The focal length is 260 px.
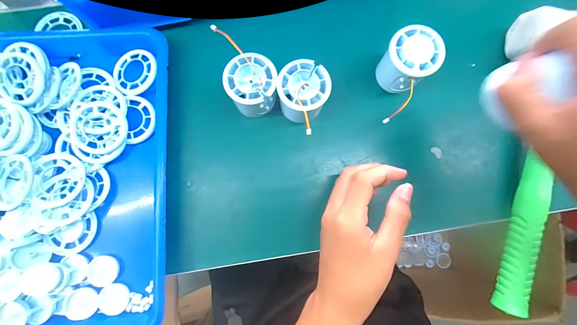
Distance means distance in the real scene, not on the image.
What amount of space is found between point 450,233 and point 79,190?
1.137 m

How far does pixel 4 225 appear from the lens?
27.2 cm

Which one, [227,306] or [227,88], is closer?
[227,88]

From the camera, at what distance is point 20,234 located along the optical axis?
0.277m

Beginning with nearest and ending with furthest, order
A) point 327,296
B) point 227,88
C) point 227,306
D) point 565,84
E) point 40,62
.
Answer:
point 565,84
point 327,296
point 227,88
point 40,62
point 227,306

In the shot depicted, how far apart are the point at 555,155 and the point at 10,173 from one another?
49.6 cm

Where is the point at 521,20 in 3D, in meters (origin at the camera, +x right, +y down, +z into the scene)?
(0.280, -0.170, 0.310)

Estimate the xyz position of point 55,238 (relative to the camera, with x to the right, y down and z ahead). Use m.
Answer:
(-0.254, 0.082, 0.281)

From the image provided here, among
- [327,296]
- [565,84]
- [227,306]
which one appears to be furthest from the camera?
[227,306]

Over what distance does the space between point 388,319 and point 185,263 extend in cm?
29.1

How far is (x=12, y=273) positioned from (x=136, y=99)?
21.2 cm

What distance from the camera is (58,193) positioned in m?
0.280

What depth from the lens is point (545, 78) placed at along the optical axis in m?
0.175

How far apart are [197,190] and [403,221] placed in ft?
0.727

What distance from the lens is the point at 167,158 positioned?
28.9 cm

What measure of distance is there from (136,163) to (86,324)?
0.563 feet

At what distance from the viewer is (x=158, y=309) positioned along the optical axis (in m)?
0.255

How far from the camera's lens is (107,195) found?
29.1cm

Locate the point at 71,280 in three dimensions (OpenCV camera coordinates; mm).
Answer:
(-231, 126, 275)

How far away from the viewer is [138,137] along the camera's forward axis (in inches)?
11.74

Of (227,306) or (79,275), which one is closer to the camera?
(79,275)

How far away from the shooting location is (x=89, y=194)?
0.280m
